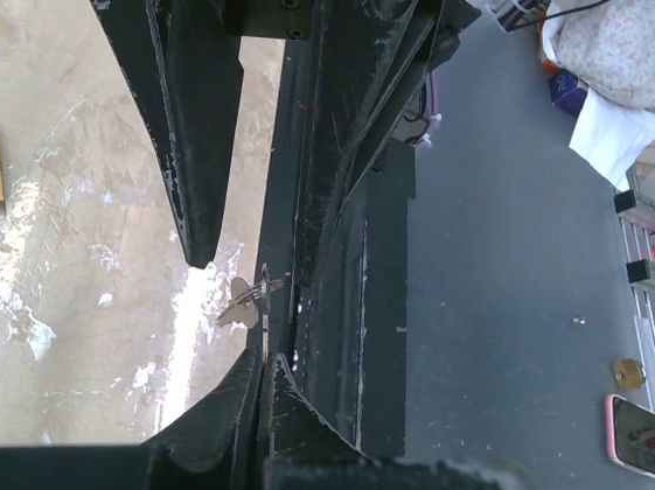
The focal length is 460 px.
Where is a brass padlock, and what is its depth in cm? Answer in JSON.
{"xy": [627, 370], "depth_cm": 56.1}
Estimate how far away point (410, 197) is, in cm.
47.5
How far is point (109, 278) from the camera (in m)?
0.321
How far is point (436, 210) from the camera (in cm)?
48.9
